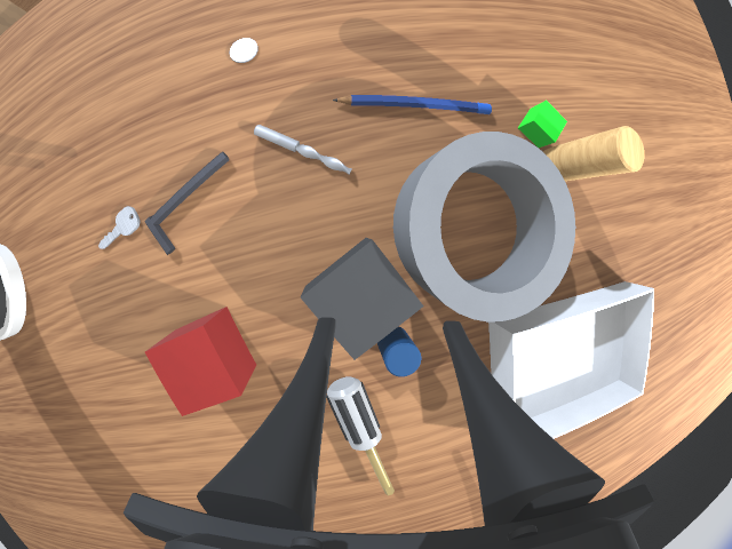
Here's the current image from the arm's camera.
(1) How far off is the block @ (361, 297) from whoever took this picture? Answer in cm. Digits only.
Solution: 18.9
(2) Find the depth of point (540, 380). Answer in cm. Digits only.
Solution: 24.9
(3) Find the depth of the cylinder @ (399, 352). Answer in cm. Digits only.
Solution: 19.5
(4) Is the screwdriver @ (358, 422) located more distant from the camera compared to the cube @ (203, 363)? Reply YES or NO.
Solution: YES
